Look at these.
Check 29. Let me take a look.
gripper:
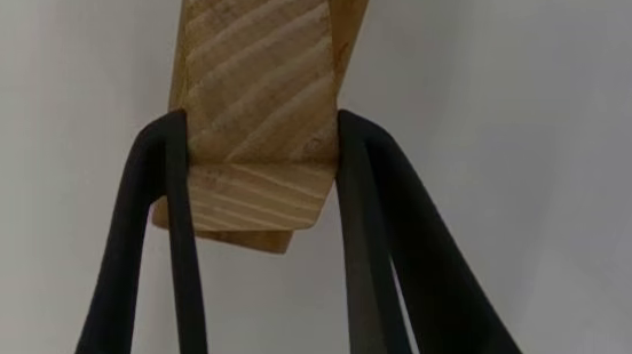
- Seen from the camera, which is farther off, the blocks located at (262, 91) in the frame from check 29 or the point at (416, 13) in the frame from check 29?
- The point at (416, 13) in the frame from check 29, it's more distant.
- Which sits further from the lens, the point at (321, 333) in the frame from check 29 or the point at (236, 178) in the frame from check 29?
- Looks like the point at (321, 333) in the frame from check 29.
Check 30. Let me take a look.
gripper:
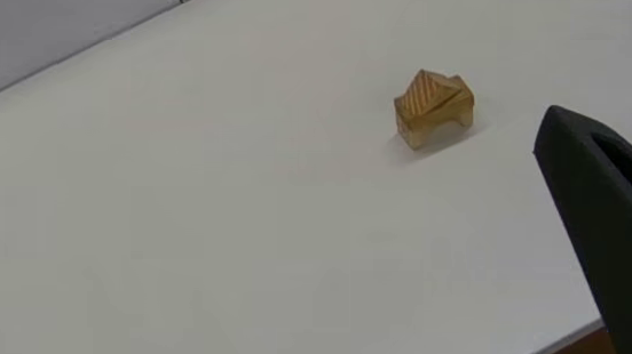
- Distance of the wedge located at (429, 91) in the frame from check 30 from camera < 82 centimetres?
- Yes
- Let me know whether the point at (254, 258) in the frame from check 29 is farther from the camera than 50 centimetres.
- No
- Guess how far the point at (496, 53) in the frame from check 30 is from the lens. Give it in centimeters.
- Close to 74.2 centimetres.
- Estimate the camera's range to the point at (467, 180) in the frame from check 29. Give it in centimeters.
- I'd say 20.1 centimetres.
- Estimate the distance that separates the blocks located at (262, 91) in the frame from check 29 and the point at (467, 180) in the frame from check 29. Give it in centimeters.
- It comes to 9.3 centimetres.
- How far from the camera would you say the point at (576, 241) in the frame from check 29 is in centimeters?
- Around 21.1 centimetres.
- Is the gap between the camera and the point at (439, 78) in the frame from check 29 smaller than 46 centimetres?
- Yes
